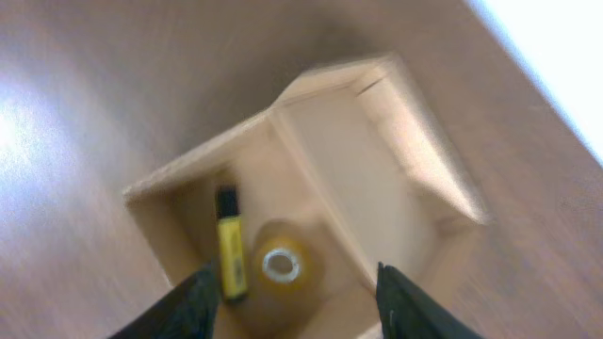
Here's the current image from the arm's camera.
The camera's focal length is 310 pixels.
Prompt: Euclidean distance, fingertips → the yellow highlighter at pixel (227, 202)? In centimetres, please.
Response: 22 cm

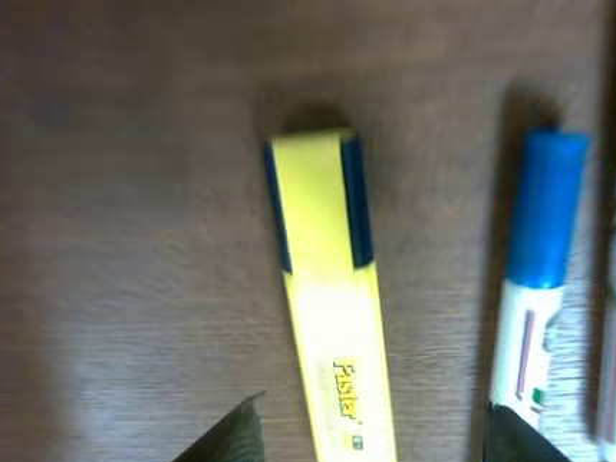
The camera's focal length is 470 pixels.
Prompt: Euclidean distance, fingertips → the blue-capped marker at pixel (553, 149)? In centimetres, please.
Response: 7 cm

